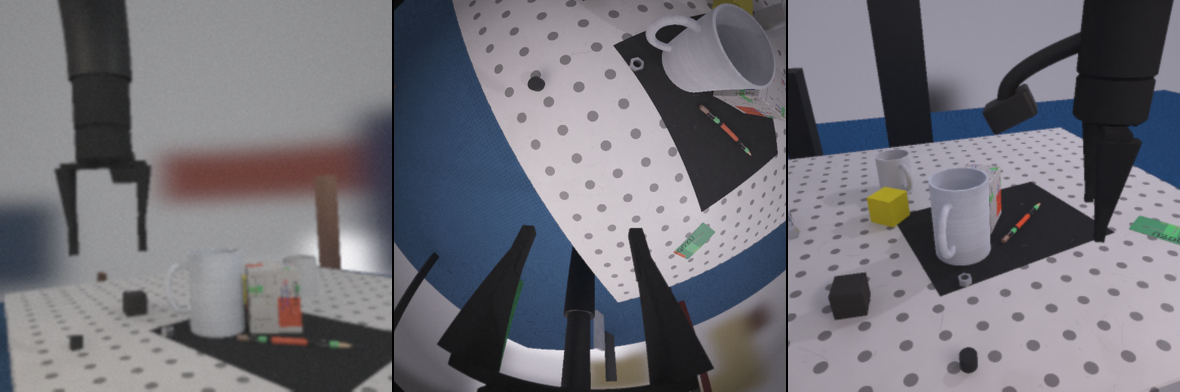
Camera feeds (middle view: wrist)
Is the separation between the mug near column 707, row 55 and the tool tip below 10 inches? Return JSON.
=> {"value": true}
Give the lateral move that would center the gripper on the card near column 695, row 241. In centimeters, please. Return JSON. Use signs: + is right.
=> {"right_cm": 20.4}
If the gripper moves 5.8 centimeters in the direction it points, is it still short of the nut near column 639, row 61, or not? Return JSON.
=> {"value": true}
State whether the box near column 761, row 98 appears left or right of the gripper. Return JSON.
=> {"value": "right"}
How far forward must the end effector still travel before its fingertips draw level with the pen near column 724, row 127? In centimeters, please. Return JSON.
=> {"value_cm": 13.2}
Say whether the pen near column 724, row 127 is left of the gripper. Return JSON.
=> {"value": false}
